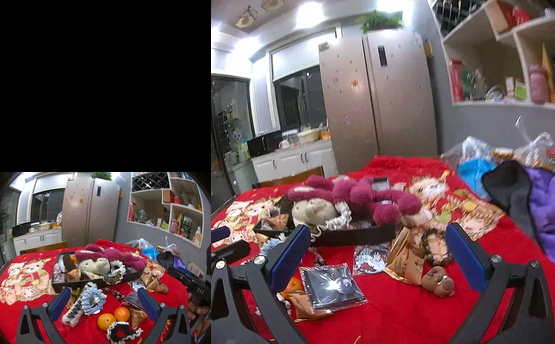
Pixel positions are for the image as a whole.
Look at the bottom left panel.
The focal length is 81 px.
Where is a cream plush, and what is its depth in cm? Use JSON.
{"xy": [95, 265], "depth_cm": 25.7}
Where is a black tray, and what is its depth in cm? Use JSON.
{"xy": [101, 285], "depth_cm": 23.6}
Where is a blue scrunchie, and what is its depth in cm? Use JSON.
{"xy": [94, 301], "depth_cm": 19.7}
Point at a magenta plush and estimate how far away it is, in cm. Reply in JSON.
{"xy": [112, 254], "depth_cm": 29.1}
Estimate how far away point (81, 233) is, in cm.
118.8
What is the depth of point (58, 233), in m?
1.368
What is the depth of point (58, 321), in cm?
12.7
